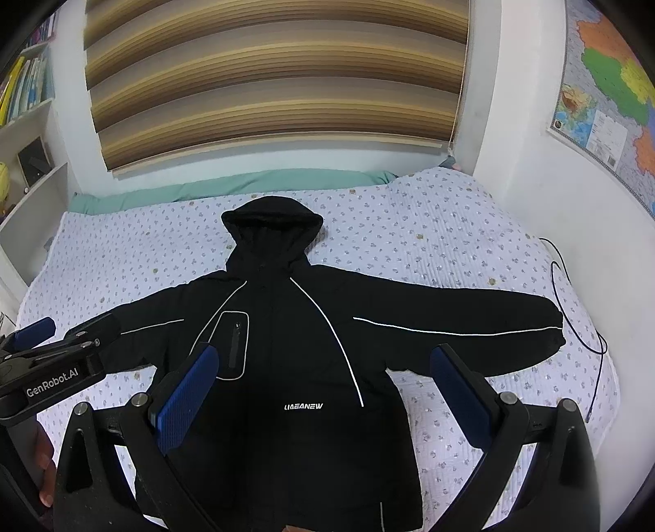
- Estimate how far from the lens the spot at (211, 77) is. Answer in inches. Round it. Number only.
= 22
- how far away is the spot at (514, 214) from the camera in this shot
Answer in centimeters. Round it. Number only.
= 73
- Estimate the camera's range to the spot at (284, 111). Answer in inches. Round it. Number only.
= 27
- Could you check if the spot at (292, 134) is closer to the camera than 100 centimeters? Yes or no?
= Yes
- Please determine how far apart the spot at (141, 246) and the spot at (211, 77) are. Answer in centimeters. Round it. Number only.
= 62
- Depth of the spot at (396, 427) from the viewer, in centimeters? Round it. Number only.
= 39
